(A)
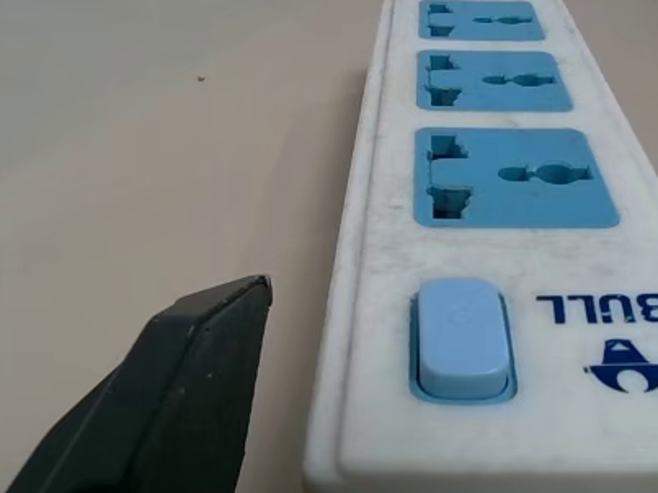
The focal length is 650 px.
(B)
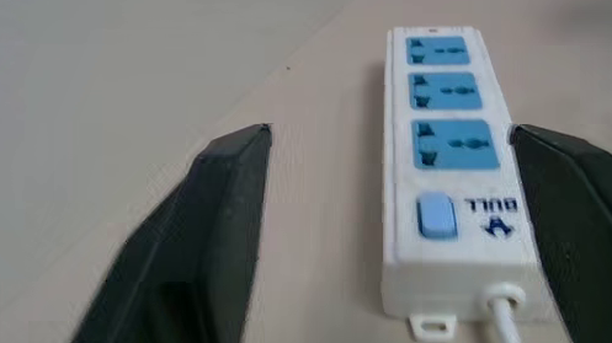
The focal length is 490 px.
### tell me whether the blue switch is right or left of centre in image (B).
right

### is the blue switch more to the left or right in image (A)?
right

